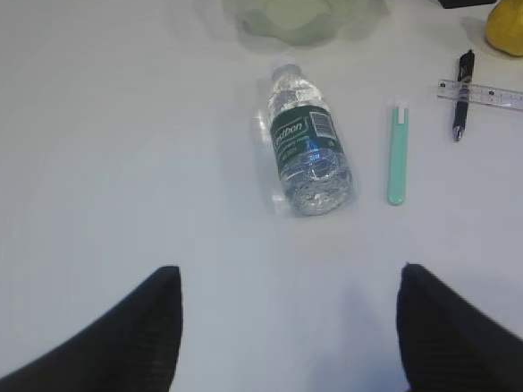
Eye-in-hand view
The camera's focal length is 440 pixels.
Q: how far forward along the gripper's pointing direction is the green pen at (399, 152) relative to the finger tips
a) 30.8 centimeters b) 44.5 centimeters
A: a
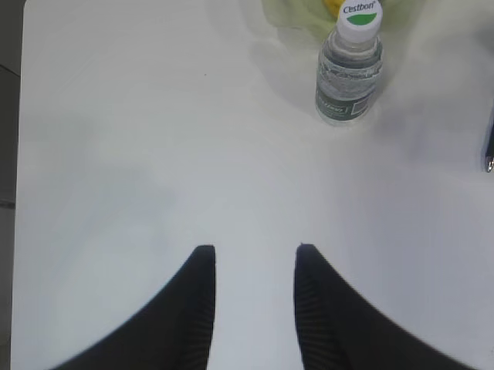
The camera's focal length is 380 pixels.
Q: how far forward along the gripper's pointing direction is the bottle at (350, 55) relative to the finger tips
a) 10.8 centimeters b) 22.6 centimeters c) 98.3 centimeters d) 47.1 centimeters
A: b
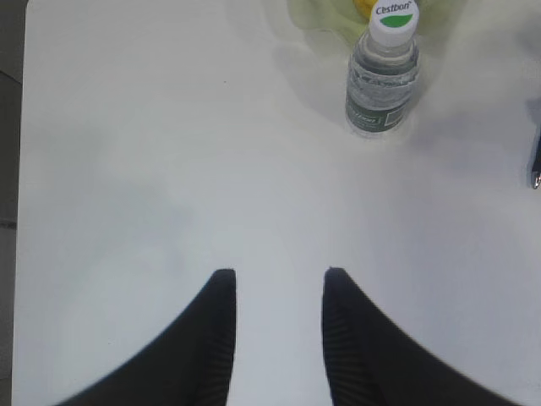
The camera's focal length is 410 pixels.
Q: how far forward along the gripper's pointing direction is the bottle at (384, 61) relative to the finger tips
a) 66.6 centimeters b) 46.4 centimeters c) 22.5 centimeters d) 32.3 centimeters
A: c
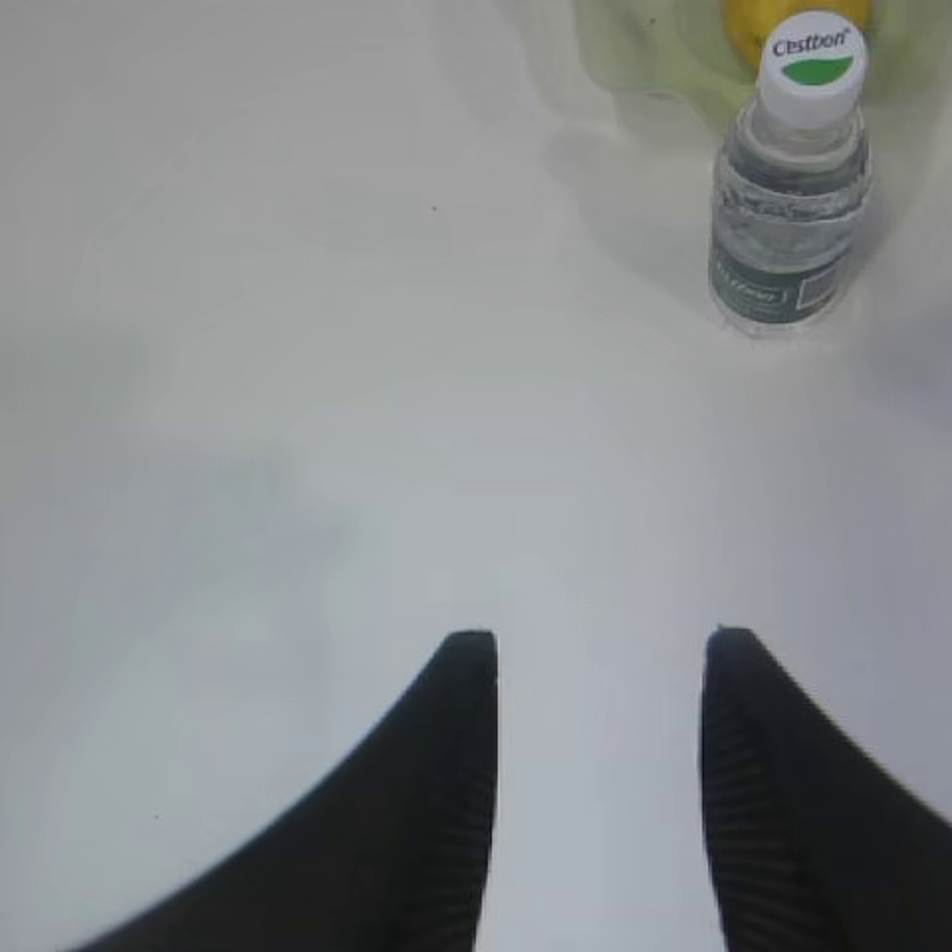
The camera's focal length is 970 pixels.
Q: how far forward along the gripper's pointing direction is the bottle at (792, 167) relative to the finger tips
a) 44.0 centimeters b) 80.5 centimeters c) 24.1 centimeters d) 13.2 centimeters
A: c
